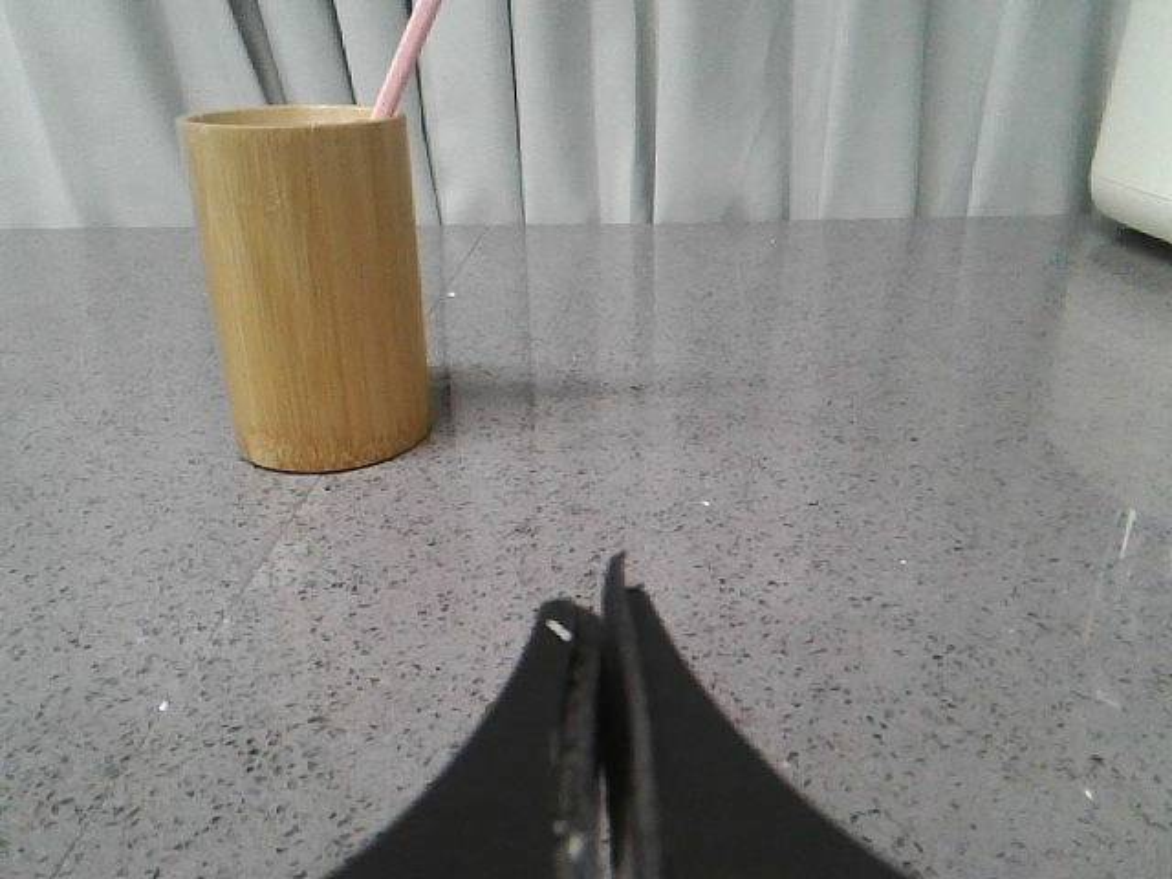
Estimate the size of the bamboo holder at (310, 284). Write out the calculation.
Real span ≈ 15.1 cm
Opposite edges: (290, 106), (326, 470)
Span in pixels = √((326 − 290)² + (470 − 106)²) = 366 px
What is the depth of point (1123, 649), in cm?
24.8
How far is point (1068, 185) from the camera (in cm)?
72.8
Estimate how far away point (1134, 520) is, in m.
0.309
